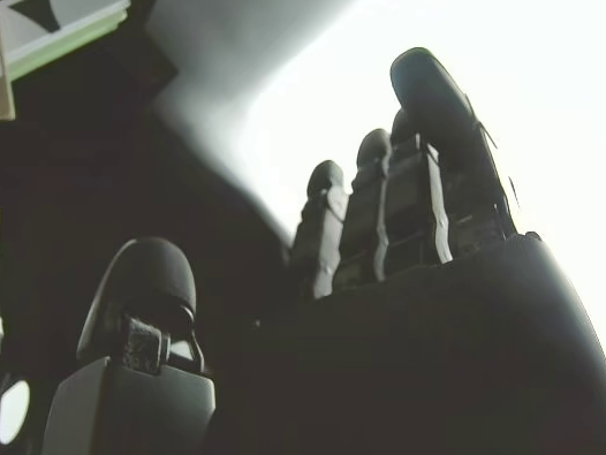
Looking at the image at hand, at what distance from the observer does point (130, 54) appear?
550 millimetres

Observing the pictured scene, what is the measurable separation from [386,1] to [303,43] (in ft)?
0.367

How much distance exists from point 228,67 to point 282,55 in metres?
0.096

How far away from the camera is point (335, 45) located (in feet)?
1.450

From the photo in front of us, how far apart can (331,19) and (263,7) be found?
3.39 inches

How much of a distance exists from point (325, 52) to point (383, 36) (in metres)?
0.074

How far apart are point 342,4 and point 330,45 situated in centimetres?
4.8

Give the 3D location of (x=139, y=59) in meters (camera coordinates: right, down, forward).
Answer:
(-0.230, -0.238, 0.558)

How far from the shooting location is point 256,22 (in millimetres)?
471

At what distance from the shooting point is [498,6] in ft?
1.118

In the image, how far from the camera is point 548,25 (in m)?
0.331

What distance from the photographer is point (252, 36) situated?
48.7 centimetres

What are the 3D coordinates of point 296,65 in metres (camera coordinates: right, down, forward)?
(-0.008, -0.204, 0.485)

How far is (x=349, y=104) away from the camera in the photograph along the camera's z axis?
48.8 cm

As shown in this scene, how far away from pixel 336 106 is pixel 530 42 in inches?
8.92

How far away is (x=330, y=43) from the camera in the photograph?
44.3cm

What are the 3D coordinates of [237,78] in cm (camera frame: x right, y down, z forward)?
(-9.1, -20.9, 54.6)

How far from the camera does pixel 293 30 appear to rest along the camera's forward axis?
45.5 cm
